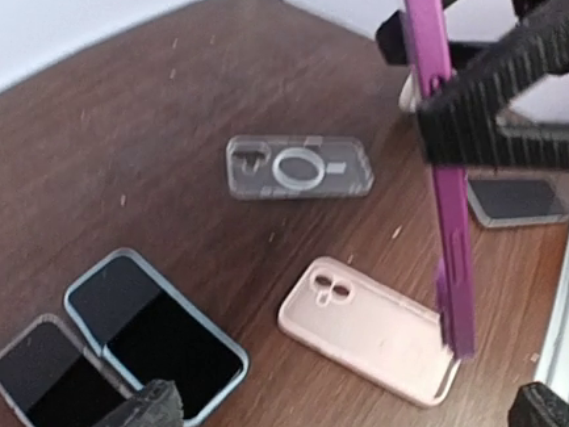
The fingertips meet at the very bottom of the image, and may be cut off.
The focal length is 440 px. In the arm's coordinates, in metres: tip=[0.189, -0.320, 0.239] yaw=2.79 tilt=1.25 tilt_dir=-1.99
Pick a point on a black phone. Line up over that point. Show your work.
Black phone: pixel (55, 389)
Spot straight below the gripper: below the picture
Error right in the picture: about -0.172 m
Error up in the picture: about 0.047 m
Picture right, in the arm's axes = (cos(yaw), sin(yaw)) = (cos(2.79), sin(2.79)) = (-0.939, 0.344)
Picture up, in the arm's axes = (-sin(yaw), cos(yaw)) = (-0.344, -0.939)
Move = error right * picture right + error up * picture up = -0.172 * (-0.939, 0.344) + 0.047 * (-0.344, -0.939) = (0.145, -0.103) m
Goal = tip + move = (0.189, -0.320) + (0.145, -0.103) = (0.334, -0.423) m
Length of the move = sqrt(0.145^2 + (-0.103)^2) = 0.178 m
Lined up to begin with (within 0.02 m)? 0.178 >= 0.02, so no
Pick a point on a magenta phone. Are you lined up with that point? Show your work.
Magenta phone: pixel (423, 19)
Spot straight below the gripper: below the picture
Error right in the picture: about 0.002 m
Error up in the picture: about 0.056 m
Picture right, in the arm's axes = (cos(yaw), sin(yaw)) = (cos(2.79), sin(2.79)) = (-0.939, 0.344)
Picture up, in the arm's axes = (-sin(yaw), cos(yaw)) = (-0.344, -0.939)
Move = error right * picture right + error up * picture up = 0.002 * (-0.939, 0.344) + 0.056 * (-0.344, -0.939) = (-0.021, -0.052) m
Goal = tip + move = (0.189, -0.320) + (-0.021, -0.052) = (0.168, -0.372) m
Length of the move = sqrt((-0.021)^2 + (-0.052)^2) = 0.056 m
Lined up (within 0.02 m)? 0.056 >= 0.02, so no
